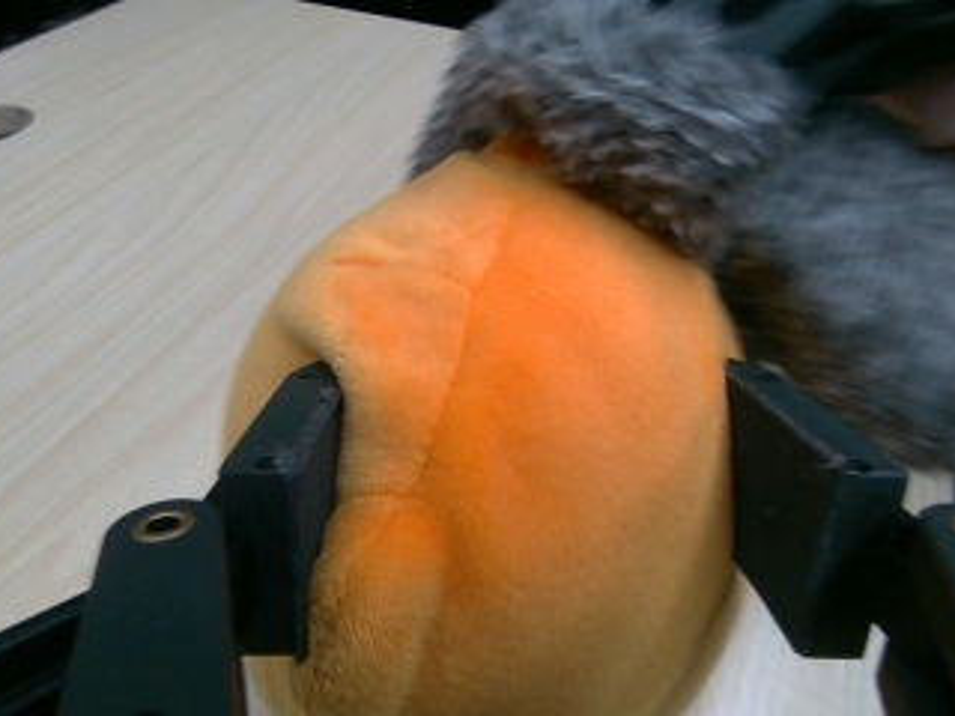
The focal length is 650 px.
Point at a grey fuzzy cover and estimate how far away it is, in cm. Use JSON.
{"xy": [887, 267], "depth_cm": 12.5}
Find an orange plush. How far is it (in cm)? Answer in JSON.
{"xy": [520, 335], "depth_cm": 10.6}
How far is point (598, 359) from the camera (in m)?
0.105
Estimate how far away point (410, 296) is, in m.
0.089
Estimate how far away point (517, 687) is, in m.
0.077
